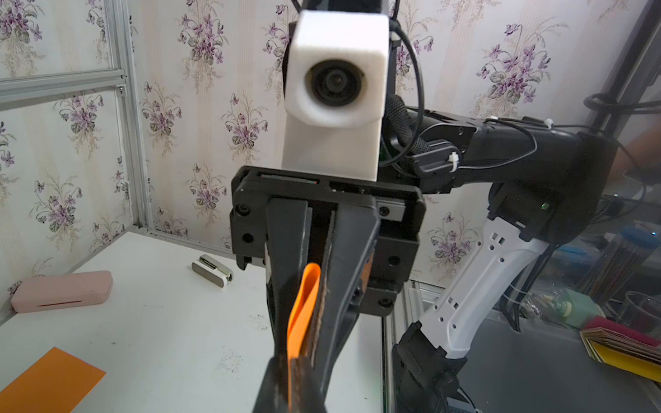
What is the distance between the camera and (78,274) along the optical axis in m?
0.60

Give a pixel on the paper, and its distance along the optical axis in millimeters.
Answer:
(306, 302), 102 millimeters

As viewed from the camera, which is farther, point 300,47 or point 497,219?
point 497,219

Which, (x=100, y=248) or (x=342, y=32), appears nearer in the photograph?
(x=342, y=32)

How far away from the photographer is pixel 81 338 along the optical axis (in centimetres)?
51.4

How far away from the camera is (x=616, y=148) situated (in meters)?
0.34

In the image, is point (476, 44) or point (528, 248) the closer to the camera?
point (528, 248)

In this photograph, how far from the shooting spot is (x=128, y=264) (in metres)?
0.69

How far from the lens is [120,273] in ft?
2.17

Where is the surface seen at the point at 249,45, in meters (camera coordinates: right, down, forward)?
(-0.189, -0.349, 0.673)

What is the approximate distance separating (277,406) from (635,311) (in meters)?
1.04

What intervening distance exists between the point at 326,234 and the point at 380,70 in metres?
0.08

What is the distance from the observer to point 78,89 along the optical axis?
0.59 metres

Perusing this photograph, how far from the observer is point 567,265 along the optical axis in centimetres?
86.7

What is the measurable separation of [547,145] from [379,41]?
0.985 ft

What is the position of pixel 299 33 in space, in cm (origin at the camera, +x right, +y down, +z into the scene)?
(-1.2, -5.8, 10.5)

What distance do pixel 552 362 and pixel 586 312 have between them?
17.8 centimetres

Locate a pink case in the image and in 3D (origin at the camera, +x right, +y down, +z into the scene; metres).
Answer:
[62, 291], at (-0.545, 0.163, 0.556)

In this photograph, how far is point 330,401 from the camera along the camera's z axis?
0.53 meters
